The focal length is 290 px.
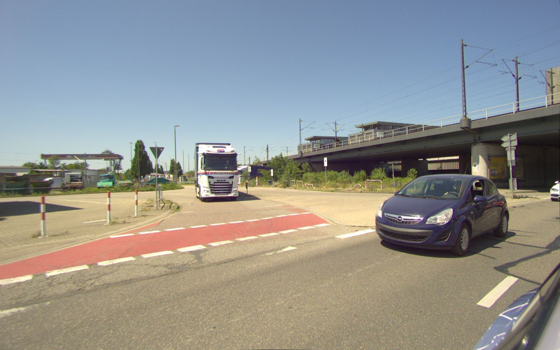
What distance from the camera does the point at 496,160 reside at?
3076cm

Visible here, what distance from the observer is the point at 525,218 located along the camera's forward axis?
9377mm

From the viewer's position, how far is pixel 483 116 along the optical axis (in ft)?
97.5

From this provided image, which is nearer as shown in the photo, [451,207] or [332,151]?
[451,207]

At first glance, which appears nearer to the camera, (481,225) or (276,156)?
(481,225)

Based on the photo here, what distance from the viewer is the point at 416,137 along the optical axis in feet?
130

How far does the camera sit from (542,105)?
82.1ft

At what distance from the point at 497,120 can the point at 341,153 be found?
31028 millimetres

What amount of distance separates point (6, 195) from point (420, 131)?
49.5 metres

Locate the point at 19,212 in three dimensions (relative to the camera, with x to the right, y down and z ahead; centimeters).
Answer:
(-1177, 181, 1325)

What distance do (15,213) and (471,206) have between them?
17.4 meters

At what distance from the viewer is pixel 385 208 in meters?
6.00

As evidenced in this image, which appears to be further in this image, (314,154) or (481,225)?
(314,154)

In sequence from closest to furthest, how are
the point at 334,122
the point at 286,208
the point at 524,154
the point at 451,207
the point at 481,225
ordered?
the point at 451,207
the point at 481,225
the point at 286,208
the point at 524,154
the point at 334,122

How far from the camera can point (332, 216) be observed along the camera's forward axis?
10.5m

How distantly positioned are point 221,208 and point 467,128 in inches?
1226

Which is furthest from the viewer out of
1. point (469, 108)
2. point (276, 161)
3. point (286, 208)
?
point (276, 161)

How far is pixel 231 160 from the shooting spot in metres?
21.1

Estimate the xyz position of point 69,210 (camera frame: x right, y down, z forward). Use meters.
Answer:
(-9.79, 1.77, 13.73)

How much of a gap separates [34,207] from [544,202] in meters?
26.3

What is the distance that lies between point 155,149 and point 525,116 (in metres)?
30.3

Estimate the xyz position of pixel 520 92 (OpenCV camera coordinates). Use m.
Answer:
(29.41, -9.10, 34.81)

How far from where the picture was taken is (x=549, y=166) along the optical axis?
36.3 meters
